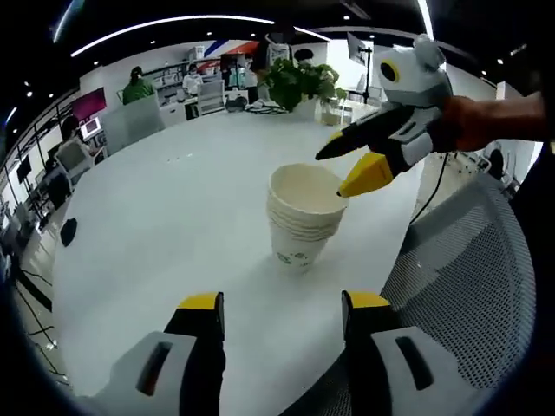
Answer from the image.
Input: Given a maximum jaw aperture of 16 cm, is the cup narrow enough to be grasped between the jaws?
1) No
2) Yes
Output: 2
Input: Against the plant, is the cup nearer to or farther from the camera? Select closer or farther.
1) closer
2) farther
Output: 1
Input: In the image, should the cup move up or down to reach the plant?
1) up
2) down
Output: 1
